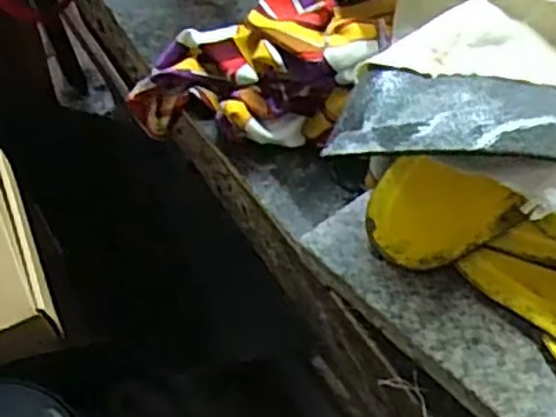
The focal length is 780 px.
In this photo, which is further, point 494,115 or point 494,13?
point 494,13

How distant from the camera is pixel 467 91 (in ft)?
1.163

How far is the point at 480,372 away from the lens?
1.091 ft

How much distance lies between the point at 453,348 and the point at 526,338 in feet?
0.107

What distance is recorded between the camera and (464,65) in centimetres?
38.4

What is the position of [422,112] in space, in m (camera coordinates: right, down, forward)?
(0.066, -0.044, 0.354)

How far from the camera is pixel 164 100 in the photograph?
53.2 cm

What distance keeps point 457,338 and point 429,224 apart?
6.1 centimetres

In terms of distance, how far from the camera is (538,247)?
36.0cm

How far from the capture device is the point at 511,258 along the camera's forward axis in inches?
14.17

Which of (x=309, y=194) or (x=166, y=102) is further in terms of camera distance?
(x=166, y=102)

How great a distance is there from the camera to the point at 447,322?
1.157 feet

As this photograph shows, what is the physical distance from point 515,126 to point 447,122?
0.030 metres

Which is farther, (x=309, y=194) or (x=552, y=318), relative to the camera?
(x=309, y=194)

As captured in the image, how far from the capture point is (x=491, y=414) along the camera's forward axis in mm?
326

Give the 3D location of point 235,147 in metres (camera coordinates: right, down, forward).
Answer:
(-0.026, -0.038, 0.487)

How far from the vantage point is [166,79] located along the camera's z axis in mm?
515

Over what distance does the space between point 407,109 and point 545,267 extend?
0.317 ft

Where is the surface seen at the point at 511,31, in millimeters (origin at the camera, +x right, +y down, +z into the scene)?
(119, -90, 393)

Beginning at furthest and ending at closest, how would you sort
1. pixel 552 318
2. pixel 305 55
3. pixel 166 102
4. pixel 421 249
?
pixel 166 102 → pixel 305 55 → pixel 421 249 → pixel 552 318

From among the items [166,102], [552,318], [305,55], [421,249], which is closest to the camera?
[552,318]

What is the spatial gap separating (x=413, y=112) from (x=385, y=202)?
0.055 metres

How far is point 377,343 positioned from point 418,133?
105 mm
